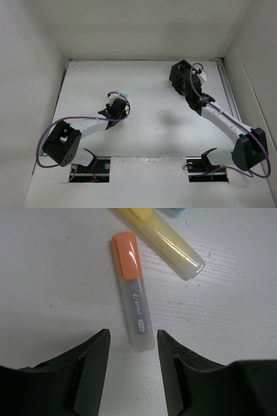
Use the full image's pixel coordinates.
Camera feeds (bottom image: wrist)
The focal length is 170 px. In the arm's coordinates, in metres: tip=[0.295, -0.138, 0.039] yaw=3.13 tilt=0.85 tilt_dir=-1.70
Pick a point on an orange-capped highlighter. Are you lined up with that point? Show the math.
Orange-capped highlighter: at (133, 290)
Where the gripper would land, going straight down: (130, 328)
Error right in the picture ≈ 0.003 m
Error up in the picture ≈ 0.039 m
Picture right, in the arm's axes = (cos(yaw), sin(yaw)) = (cos(3.13), sin(3.13)) = (-1.000, 0.012)
Picture up, in the arm's axes = (-sin(yaw), cos(yaw)) = (-0.012, -1.000)
Move = error right · picture right + error up · picture up = 0.003 · (-1.000, 0.012) + 0.039 · (-0.012, -1.000) = (-0.003, -0.039) m
Goal = tip + move = (0.295, -0.138) + (-0.003, -0.039) = (0.292, -0.177) m
Distance to move = √((-0.003)² + (-0.039)²) = 0.039 m
Lined up (within 0.02 m)? 0.039 ≥ 0.02, so no
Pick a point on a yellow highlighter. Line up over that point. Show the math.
Yellow highlighter: at (168, 243)
Where the gripper would land, going straight down: (130, 328)
Error right in the picture ≈ 0.038 m
Error up in the picture ≈ 0.085 m
Picture right, in the arm's axes = (cos(yaw), sin(yaw)) = (cos(3.13), sin(3.13)) = (-1.000, 0.012)
Picture up, in the arm's axes = (-sin(yaw), cos(yaw)) = (-0.012, -1.000)
Move = error right · picture right + error up · picture up = 0.038 · (-1.000, 0.012) + 0.085 · (-0.012, -1.000) = (-0.039, -0.085) m
Goal = tip + move = (0.295, -0.138) + (-0.039, -0.085) = (0.256, -0.223) m
Distance to move = √((-0.039)² + (-0.085)²) = 0.094 m
Lined up to begin with (within 0.02 m)? 0.094 ≥ 0.02, so no
